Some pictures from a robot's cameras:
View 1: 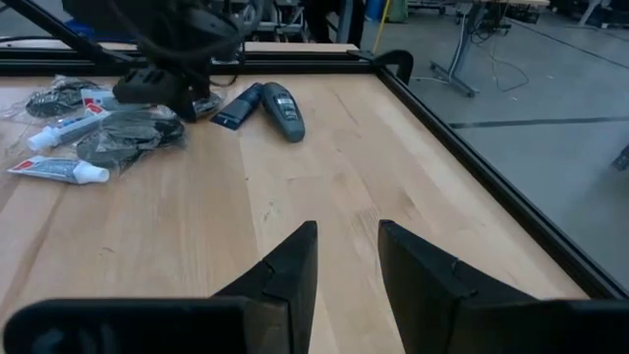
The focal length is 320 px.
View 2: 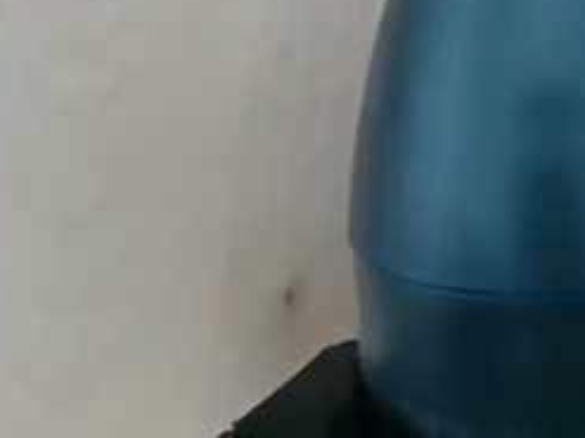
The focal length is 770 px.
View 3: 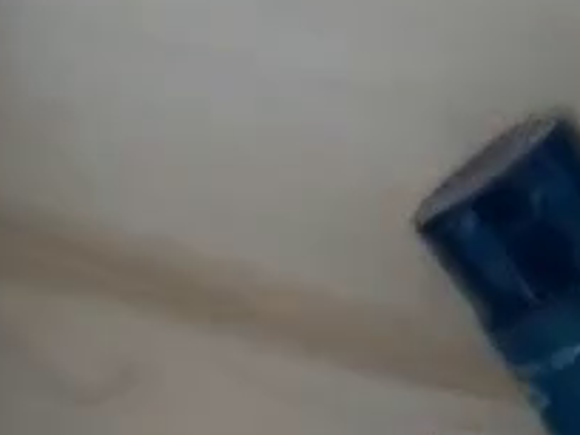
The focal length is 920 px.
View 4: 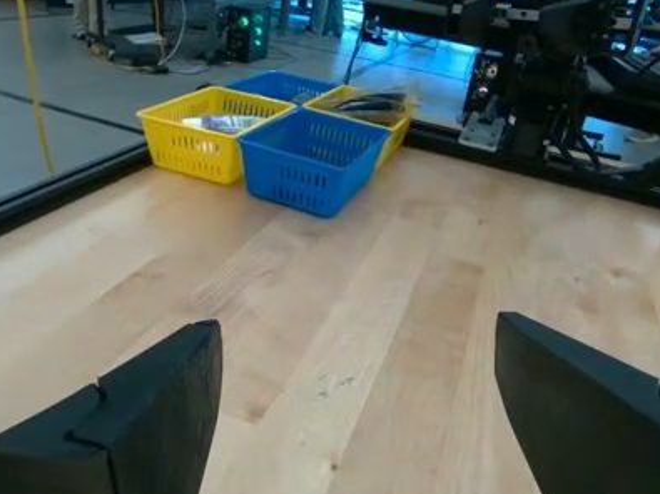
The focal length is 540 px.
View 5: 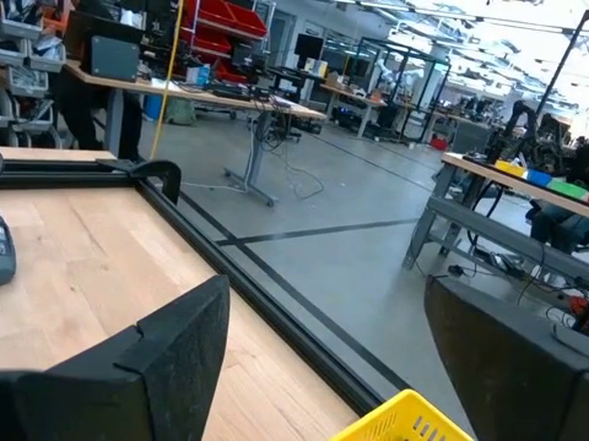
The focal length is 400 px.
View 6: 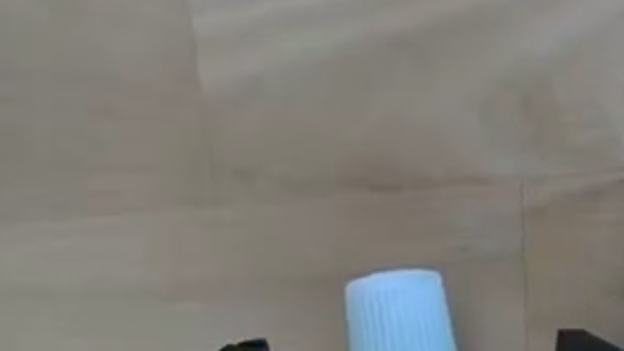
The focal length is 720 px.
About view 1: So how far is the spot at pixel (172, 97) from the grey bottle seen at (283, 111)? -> About 156 millimeters
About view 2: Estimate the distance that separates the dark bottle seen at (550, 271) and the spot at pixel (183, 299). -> About 63 millimeters
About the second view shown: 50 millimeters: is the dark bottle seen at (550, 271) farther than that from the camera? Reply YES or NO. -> YES
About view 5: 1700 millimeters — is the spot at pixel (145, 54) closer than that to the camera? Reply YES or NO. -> NO
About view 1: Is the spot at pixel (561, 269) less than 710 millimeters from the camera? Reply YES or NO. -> YES
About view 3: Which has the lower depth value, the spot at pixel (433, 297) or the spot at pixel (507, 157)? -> The spot at pixel (507, 157)
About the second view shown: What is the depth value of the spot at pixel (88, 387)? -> About 122 millimeters
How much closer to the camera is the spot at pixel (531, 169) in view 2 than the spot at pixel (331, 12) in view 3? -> 86 millimeters
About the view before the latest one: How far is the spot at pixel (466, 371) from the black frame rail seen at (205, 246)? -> About 472 millimeters
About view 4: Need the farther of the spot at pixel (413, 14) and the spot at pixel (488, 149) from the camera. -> The spot at pixel (413, 14)
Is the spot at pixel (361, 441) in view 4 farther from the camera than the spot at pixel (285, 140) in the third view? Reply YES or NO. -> YES
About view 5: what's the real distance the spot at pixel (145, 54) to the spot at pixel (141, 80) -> About 318 millimeters
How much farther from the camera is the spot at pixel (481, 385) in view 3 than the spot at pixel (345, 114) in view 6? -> 40 millimeters
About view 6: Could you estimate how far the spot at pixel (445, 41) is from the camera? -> About 109 millimeters
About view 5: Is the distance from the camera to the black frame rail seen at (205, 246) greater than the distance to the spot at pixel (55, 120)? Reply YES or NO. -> NO
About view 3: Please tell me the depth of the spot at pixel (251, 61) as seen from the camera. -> About 157 millimeters
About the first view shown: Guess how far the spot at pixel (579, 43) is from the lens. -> About 4271 millimeters
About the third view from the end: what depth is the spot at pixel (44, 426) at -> About 62 millimeters
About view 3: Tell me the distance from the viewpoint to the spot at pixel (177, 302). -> About 167 millimeters
